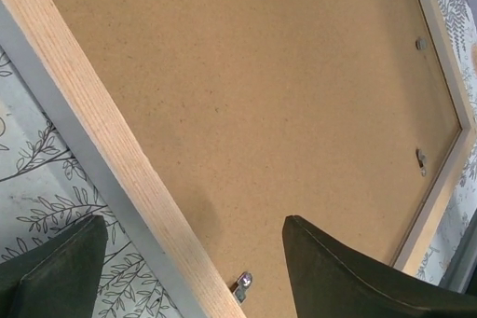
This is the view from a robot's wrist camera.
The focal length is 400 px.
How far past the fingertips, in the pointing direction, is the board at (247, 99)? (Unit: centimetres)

approximately 7.5 cm

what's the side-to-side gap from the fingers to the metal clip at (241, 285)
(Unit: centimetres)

right by 2.1 cm

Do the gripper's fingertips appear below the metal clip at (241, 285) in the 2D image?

no

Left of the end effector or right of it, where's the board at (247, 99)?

right

